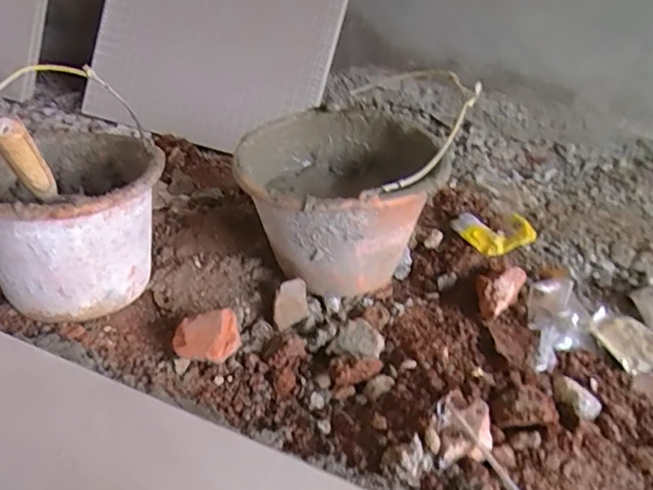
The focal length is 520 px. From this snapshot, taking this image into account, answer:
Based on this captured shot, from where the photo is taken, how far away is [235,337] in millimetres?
670

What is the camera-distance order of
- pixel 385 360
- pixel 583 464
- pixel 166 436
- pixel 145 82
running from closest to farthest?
pixel 166 436
pixel 583 464
pixel 385 360
pixel 145 82

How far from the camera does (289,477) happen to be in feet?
1.577

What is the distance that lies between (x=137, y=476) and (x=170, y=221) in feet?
1.672

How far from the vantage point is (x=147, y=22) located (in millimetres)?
1285

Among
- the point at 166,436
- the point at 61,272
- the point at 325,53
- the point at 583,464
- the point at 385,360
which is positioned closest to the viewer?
the point at 166,436

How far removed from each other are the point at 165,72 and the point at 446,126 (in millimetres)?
694

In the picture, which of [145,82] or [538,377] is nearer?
[538,377]

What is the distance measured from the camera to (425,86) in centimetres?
119.5

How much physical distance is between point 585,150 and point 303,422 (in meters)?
0.851

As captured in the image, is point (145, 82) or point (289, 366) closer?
point (289, 366)

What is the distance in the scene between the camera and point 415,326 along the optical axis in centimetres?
73.2

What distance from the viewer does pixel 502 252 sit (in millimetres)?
875

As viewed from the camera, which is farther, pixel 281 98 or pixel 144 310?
pixel 281 98

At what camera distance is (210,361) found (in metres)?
0.655

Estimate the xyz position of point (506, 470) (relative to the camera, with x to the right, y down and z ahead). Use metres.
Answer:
(0.183, 0.229, 0.530)

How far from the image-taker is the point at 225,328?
26.33 inches

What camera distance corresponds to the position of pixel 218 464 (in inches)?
19.22

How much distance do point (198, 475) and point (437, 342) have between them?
1.160 feet

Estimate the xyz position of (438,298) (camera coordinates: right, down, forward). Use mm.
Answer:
(165, 79, 770)

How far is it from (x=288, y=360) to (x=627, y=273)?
562mm

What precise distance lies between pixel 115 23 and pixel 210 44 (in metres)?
0.240

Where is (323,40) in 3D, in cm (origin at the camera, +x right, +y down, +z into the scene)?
(-0.6, -43.2, 110.5)
